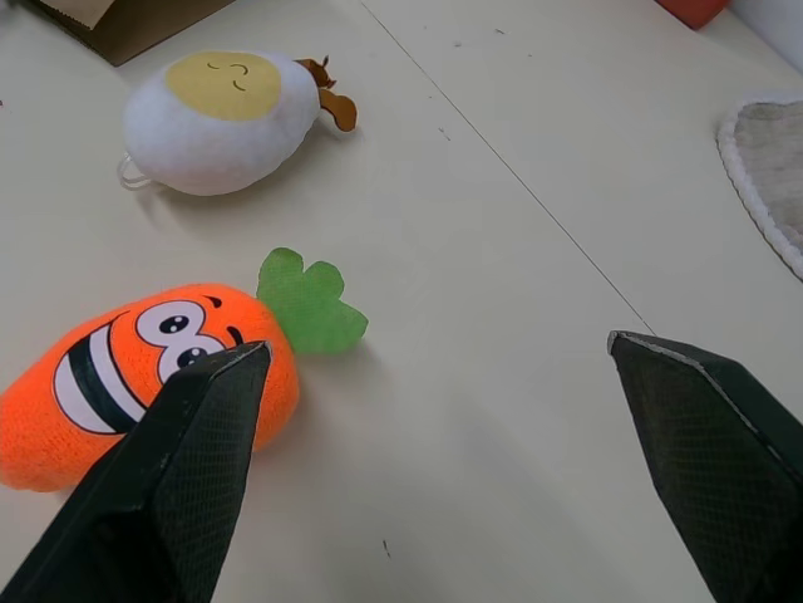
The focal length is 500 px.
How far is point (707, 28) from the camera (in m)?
0.47
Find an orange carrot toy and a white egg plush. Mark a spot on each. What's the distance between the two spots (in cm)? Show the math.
Orange carrot toy: at (93, 386), depth ≈ 15.2 cm
White egg plush: at (218, 118), depth ≈ 22.5 cm
Difference across the image ≈ 11.0 cm
Depth difference = 22.5 - 15.2 = 7.3 cm
Total distance = √(difference across the image² + depth difference²) = √(11.0² + 7.3²) = 13.2 cm
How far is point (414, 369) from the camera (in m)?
0.24
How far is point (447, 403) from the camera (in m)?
0.24
